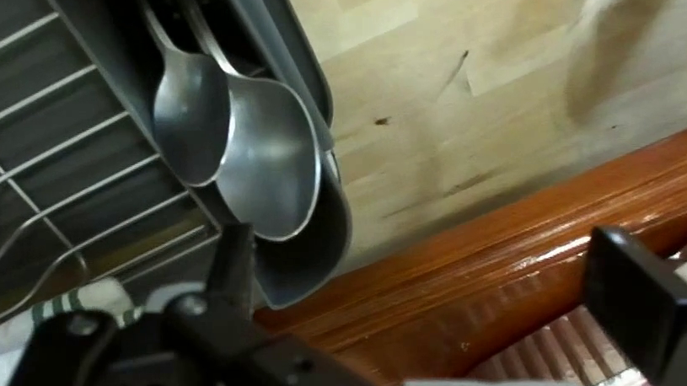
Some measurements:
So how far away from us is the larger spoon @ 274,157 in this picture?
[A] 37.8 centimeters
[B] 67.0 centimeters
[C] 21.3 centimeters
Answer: [C] 21.3 centimeters
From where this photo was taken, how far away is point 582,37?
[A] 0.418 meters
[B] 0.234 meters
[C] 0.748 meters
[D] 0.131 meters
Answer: [A] 0.418 meters
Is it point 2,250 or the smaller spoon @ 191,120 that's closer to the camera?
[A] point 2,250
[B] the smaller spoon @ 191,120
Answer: [B] the smaller spoon @ 191,120
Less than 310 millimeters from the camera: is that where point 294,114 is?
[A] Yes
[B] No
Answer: [A] Yes
